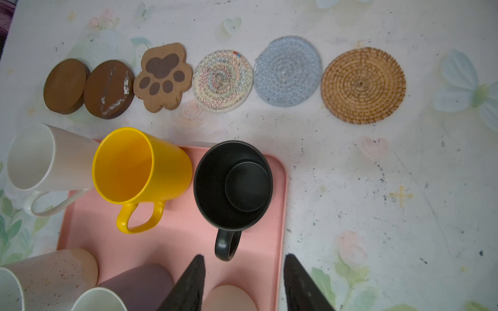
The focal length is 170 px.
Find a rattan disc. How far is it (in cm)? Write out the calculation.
Position in the image: (363, 85)
Endpoints: (346, 52), (379, 120)
Size in the image = sqrt((379 - 346)^2 + (120 - 52)^2) = 76 px
Actual size ≈ 10.7 cm
Distance from the camera = focal length * actual size / size in the image = 170 * 10.7 / 76 = 23.9 cm
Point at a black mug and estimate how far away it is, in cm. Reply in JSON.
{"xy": [233, 183], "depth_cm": 26.5}
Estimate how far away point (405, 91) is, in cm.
23.7
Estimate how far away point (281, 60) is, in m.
0.28
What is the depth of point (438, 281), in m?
0.21
